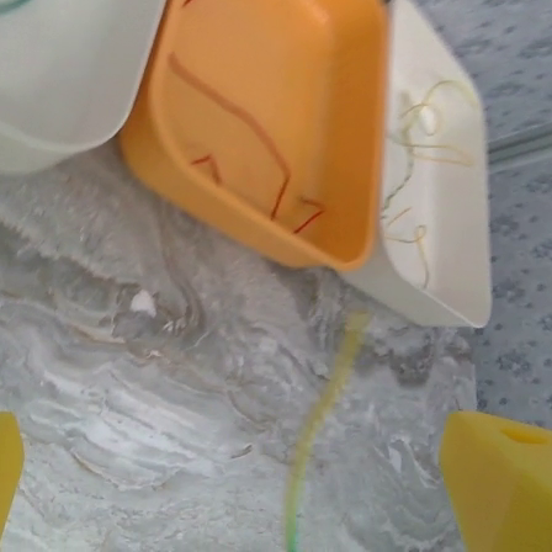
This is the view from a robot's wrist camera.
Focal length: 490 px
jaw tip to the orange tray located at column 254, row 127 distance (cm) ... 39.4
